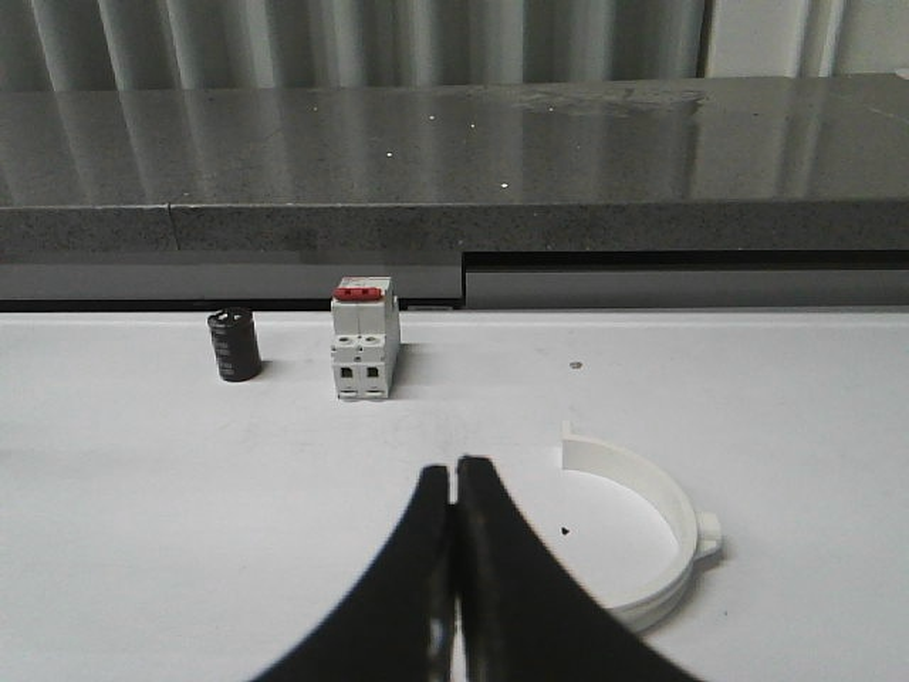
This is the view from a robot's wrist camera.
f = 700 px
[request] I want to know how far the small dark cylinder is from the camera. I need it in millimetres. Leave out the unit.
[reply] 483
[request] Is the small dark cylinder left or right of the gripper, and by how much? I need it in millimetres. Leave out the unit. Count right as positive.
[reply] -155
